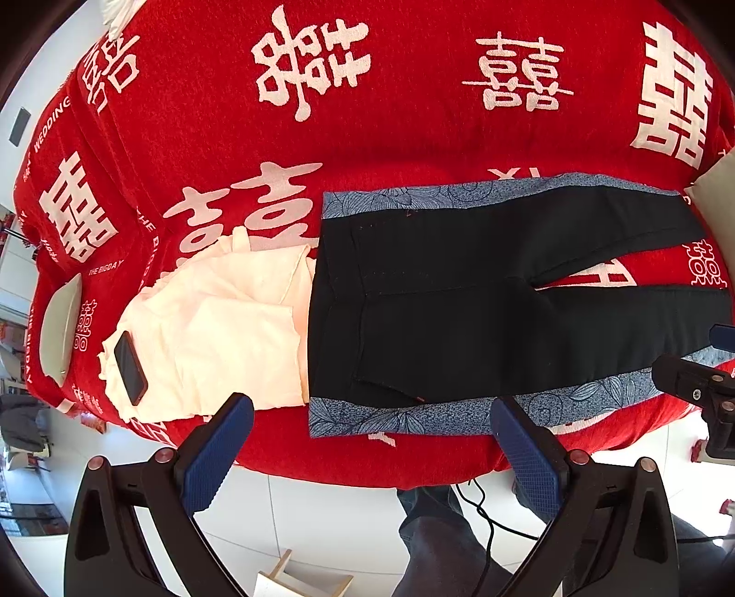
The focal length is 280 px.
> What is the distance between the cream garment at 216,340 and the pants at 483,312, measured point to point?
(A) 36.3 centimetres
(B) 76.4 centimetres
A
> Tell me which of the pants at 483,312 and the phone at 130,368 is more distant from the lens.
(A) the pants
(B) the phone
B
> depth of pixel 238,355
(A) 25.0 centimetres
(B) 35.7 centimetres
(C) 17.5 centimetres
B
> Which is farther away in this picture, the cream garment at 216,340 or pixel 206,222?
(A) pixel 206,222
(B) the cream garment at 216,340
A
